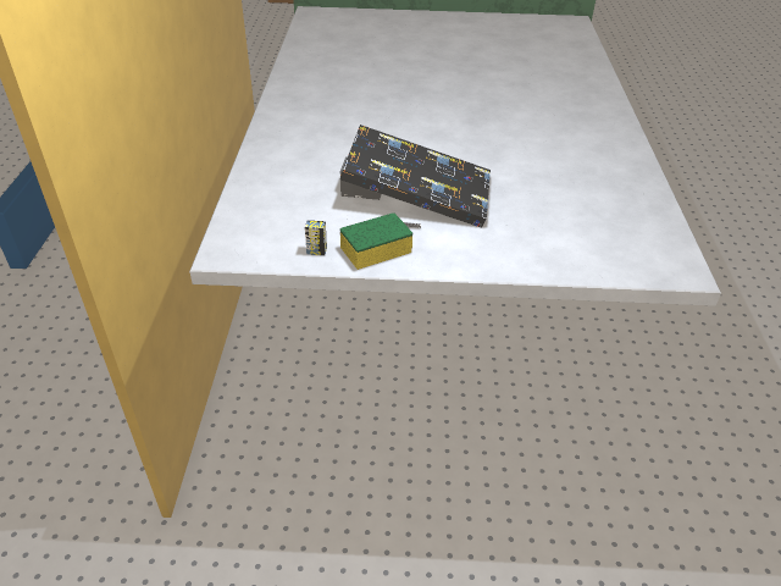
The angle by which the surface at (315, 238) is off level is 90 degrees.
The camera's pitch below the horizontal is 41 degrees.
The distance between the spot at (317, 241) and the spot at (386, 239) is 109 mm.
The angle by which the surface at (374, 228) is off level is 0 degrees.
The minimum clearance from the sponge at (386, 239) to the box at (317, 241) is 22 mm.
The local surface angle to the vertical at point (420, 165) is 74 degrees.
